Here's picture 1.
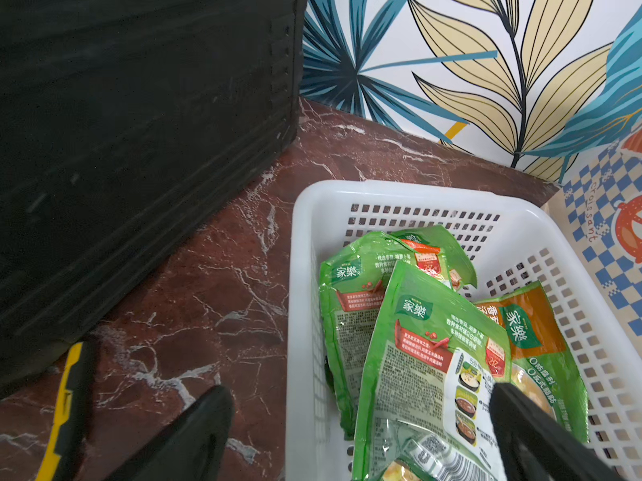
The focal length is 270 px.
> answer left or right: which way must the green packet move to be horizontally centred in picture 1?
left
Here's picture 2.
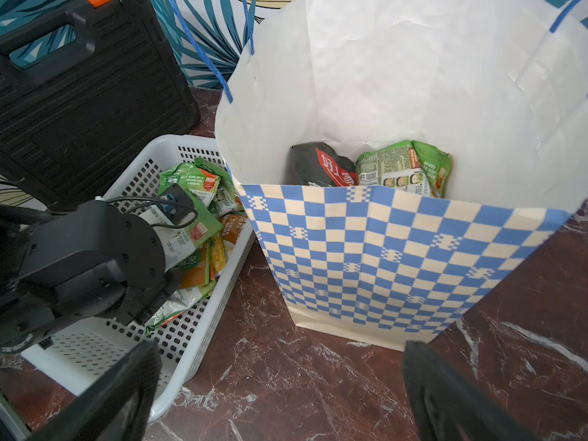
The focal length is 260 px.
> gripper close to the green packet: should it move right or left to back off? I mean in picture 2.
right
